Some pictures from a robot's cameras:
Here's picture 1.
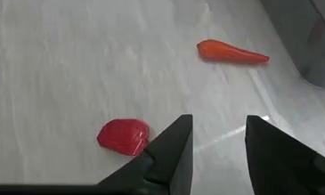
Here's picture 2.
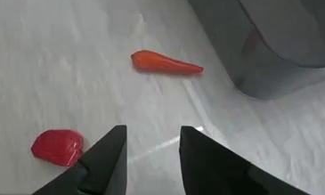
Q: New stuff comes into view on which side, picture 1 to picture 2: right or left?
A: right
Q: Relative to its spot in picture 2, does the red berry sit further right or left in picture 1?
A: right
